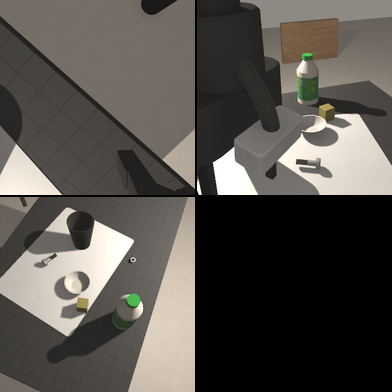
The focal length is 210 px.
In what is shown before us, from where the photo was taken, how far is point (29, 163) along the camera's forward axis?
9.72 inches

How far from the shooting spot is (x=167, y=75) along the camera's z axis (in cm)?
91.5

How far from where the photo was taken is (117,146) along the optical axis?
9.80 inches

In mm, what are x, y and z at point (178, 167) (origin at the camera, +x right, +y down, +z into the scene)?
(372, 324, 997)

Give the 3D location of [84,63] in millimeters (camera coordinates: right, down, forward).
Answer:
(-55, -147, 888)

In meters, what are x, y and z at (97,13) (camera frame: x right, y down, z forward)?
(-0.002, -0.342, 0.854)

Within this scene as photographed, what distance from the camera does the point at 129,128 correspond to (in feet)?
3.121

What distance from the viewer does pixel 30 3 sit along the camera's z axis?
83.3 centimetres

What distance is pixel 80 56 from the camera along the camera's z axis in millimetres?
883

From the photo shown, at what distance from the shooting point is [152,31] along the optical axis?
879 mm

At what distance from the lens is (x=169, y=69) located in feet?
2.988

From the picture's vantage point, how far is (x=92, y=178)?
25.5 cm
